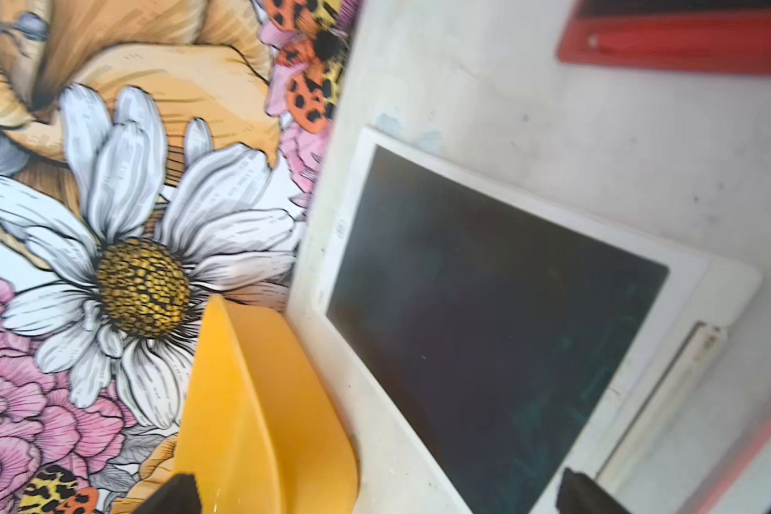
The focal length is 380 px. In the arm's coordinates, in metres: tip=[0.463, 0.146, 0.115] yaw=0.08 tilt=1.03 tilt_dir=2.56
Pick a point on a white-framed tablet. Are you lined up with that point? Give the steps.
White-framed tablet: at (702, 292)
Spot straight below the gripper: (573, 423)
Error right in the image: about 0.044 m
Error up in the image: about 0.049 m
Image right, in the arm's axes = (cos(yaw), sin(yaw)) = (cos(0.08), sin(0.08)) = (0.997, 0.080)
Image up, in the arm's axes = (-sin(yaw), cos(yaw)) = (-0.080, 0.997)
Move = error right * image right + error up * image up = 0.044 * (0.997, 0.080) + 0.049 * (-0.080, 0.997) = (0.040, 0.052) m
Target = tip + move = (0.463, 0.146) + (0.040, 0.052) = (0.503, 0.198) m
Length of the move = sqrt(0.040^2 + 0.052^2) = 0.066 m
Lined up (within 0.02 m)? 0.066 >= 0.02, so no
